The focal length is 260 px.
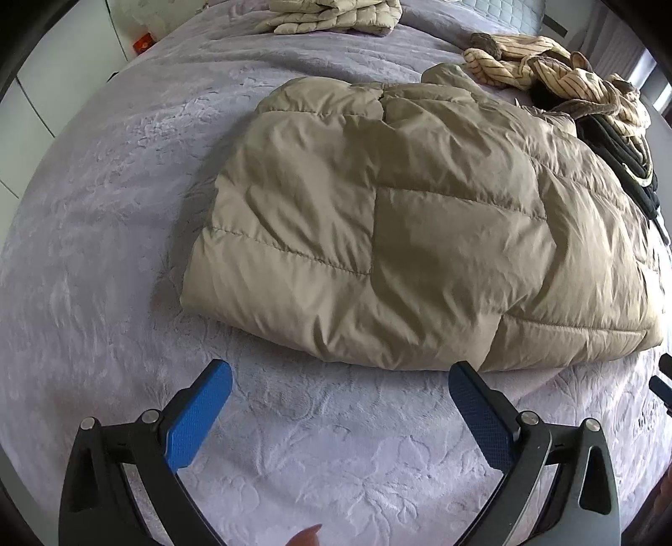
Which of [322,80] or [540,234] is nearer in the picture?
[540,234]

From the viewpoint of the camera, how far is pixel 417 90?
7.05 inches

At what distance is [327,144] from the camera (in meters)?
0.160

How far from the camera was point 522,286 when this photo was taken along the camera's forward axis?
0.122 meters

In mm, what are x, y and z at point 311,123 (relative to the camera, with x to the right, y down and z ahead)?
(-20, -119, 163)

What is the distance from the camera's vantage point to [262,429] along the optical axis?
0.152 metres

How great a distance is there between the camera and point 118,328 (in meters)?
0.159

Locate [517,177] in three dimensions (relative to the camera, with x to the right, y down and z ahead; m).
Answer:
(0.118, -0.072, 0.130)

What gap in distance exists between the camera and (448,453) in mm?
151

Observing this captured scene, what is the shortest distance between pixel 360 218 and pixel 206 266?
0.095 metres

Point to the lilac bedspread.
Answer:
(105,219)

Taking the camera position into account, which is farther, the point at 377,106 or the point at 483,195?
the point at 377,106

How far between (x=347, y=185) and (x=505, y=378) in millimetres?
194

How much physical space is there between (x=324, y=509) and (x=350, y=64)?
0.508m

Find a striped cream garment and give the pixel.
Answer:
(546,58)

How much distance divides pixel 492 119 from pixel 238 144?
19.9 centimetres

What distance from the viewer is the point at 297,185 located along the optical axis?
154mm

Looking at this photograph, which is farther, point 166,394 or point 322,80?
point 322,80

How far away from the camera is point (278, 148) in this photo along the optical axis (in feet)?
0.514
